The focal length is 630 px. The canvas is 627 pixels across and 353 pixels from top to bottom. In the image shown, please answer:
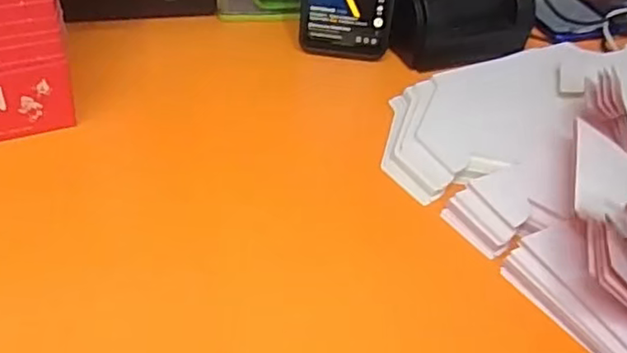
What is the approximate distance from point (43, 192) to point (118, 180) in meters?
0.064

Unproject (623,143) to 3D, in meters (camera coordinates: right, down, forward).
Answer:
(0.233, -0.025, 0.483)

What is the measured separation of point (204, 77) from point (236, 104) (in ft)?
0.127

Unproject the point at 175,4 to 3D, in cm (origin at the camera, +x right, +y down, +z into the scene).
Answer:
(-13.6, -16.8, 61.0)

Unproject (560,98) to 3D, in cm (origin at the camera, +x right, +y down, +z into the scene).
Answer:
(21.0, -6.6, 54.2)

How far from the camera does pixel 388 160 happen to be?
19.01 inches

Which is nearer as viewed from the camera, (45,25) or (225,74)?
(45,25)

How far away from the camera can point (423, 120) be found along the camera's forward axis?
0.504 m

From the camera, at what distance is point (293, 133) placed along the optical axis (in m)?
0.592

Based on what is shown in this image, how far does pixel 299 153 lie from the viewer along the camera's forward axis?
589mm

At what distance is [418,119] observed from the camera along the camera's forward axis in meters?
0.507

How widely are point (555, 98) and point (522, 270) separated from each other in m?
0.205

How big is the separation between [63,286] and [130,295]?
0.055 m

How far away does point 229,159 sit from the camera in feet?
1.907

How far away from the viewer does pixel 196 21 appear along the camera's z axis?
2.004 ft

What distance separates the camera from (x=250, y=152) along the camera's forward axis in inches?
23.09

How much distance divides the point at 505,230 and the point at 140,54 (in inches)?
14.02

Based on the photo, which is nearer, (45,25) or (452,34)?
(45,25)

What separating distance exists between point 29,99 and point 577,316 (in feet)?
1.303

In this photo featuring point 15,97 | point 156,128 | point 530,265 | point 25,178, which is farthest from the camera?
point 156,128

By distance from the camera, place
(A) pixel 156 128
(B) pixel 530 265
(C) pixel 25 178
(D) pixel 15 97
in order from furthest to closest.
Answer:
(A) pixel 156 128 → (C) pixel 25 178 → (D) pixel 15 97 → (B) pixel 530 265

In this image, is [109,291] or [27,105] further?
[109,291]

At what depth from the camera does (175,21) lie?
604 mm
